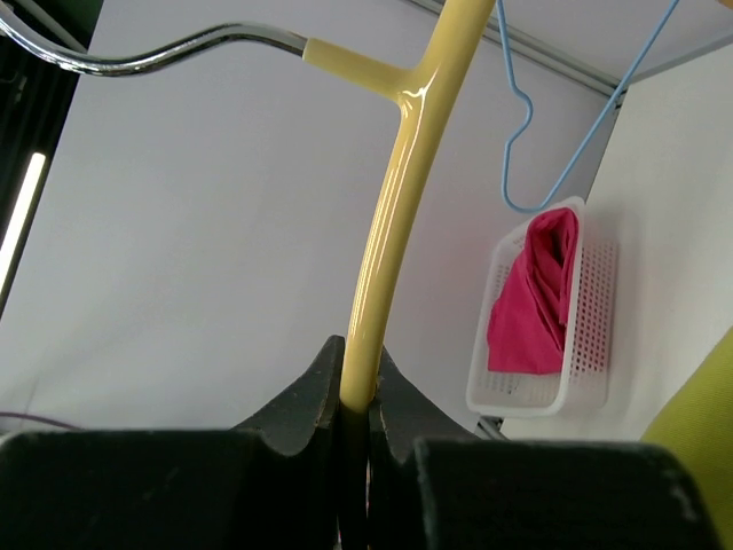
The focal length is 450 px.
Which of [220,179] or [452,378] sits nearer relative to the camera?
[220,179]

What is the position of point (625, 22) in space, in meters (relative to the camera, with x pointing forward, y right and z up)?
(0.712, 0.416, 0.411)

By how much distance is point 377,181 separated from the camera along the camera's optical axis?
85.3cm

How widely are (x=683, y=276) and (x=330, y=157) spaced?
0.59m

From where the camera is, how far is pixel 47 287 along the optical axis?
30.81 inches

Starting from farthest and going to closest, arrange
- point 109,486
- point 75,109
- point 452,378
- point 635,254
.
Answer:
1. point 452,378
2. point 75,109
3. point 635,254
4. point 109,486

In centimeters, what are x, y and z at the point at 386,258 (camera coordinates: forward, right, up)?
(7.8, 0.3, 0.4)

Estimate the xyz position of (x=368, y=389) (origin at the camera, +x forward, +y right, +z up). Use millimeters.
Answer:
(92, 0, -23)

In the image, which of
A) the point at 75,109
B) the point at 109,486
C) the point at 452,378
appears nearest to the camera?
the point at 109,486

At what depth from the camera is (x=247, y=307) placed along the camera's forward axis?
0.84m

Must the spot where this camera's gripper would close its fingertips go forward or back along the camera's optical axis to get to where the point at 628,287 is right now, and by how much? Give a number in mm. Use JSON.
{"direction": "forward", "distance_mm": 525}

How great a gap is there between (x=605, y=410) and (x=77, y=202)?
91.6 cm

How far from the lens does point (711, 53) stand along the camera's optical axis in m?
0.67

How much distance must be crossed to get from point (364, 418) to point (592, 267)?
667 millimetres

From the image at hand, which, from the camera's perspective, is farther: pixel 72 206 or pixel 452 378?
pixel 452 378

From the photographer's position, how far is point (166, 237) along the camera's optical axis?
31.67 inches

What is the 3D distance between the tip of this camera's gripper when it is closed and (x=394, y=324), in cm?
75.4

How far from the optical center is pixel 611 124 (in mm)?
891

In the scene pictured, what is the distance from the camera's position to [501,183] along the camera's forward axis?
89.6 centimetres

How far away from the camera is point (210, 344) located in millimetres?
842

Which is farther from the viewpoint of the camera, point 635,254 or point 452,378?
point 452,378

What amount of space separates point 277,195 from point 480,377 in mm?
504

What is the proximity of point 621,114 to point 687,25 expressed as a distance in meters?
0.17

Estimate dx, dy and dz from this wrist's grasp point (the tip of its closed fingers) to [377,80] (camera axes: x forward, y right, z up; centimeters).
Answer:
(-7.7, 0.5, 5.2)

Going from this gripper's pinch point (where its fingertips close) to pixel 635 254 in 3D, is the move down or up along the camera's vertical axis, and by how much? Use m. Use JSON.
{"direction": "up", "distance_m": 0.057}

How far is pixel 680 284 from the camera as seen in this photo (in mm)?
587

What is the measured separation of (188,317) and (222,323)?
63 mm
